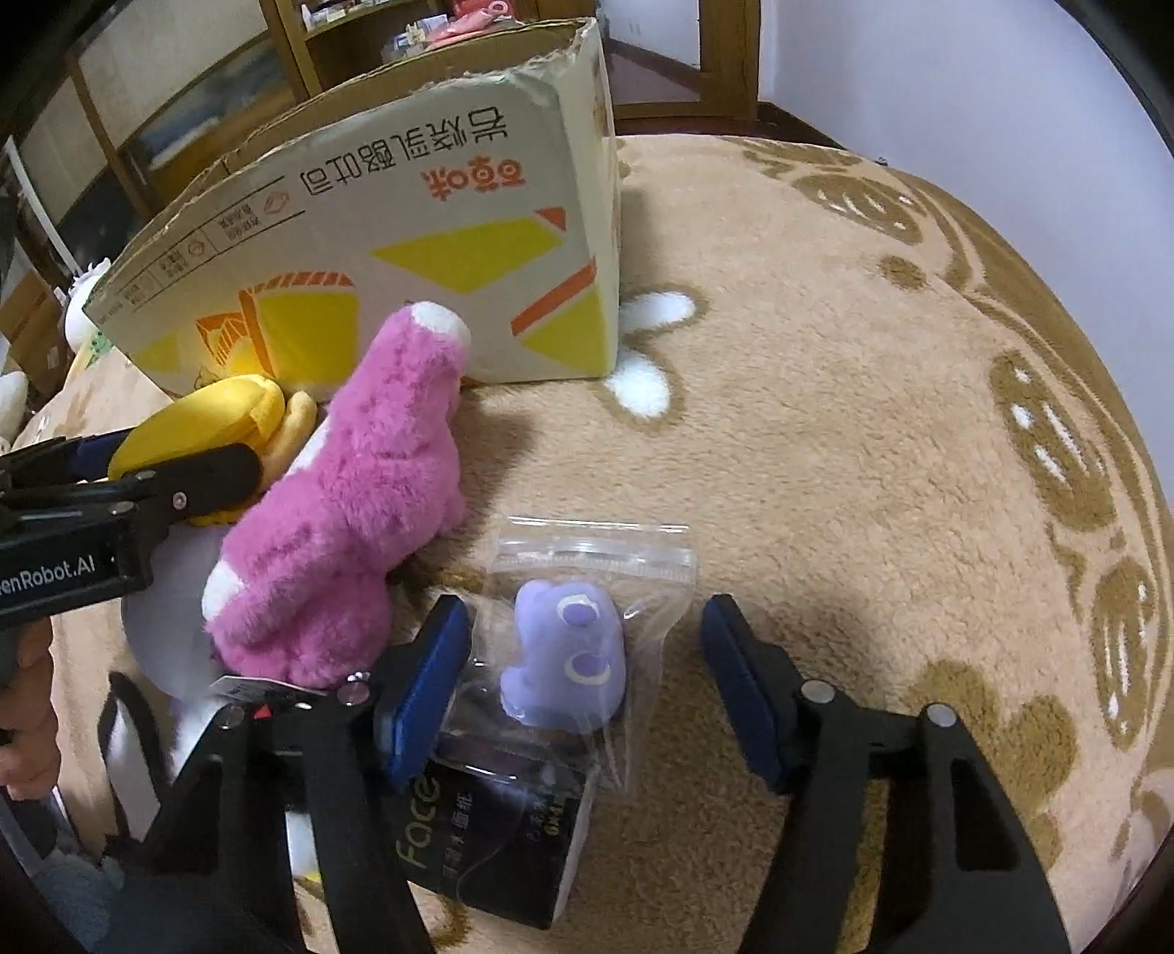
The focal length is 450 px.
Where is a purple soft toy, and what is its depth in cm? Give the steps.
Position in the image: (569, 680)
Edge pixels: (521, 649), (624, 662)
Size in pixels = sqrt((624 - 521)^2 + (662 - 649)^2) = 104 px
Physical size: about 2.4 cm
Distance = focal length * physical size / size in pixels = 450 * 2.4 / 104 = 10.4 cm
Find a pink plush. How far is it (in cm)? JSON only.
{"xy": [295, 594], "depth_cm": 8.3}
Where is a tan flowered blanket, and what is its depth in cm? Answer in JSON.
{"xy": [890, 442], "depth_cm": 12.8}
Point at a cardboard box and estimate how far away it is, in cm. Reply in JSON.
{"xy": [458, 177], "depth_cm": 8.7}
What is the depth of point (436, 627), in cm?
9.4
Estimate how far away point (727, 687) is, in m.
0.09
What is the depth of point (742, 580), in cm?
11.8
